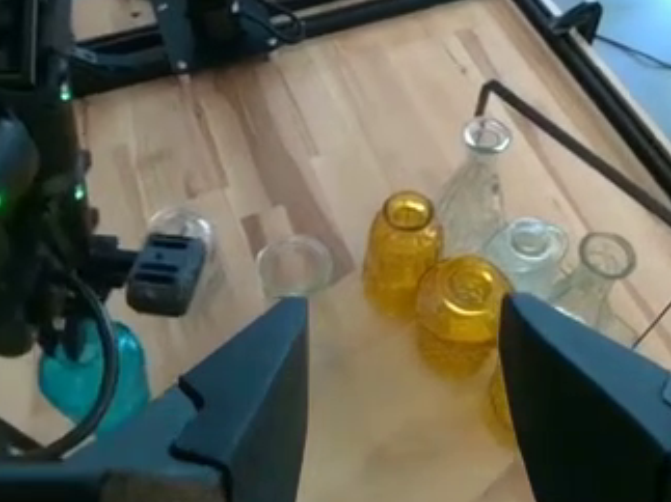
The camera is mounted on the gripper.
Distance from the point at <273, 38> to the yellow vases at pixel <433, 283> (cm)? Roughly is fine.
Roughly 42 cm.
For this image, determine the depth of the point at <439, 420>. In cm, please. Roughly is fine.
About 52 cm from the camera.
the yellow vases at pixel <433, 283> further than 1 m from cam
no
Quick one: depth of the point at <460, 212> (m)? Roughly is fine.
Roughly 0.53 m from the viewpoint.
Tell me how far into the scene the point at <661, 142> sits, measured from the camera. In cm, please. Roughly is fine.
That's 69 cm.
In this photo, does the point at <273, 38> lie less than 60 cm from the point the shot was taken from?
no
